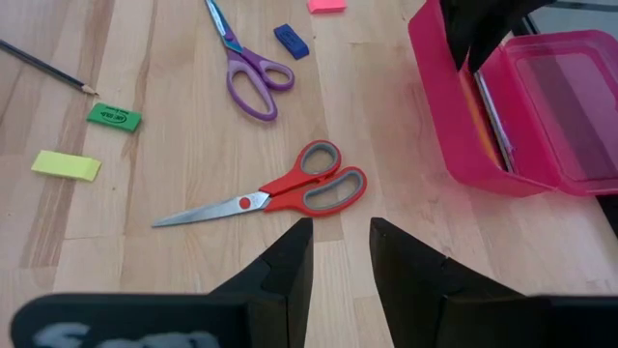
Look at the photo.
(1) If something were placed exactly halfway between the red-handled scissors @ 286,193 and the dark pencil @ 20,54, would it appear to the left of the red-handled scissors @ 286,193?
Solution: yes
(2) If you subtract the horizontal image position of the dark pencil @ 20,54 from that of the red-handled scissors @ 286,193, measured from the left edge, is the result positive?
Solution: yes
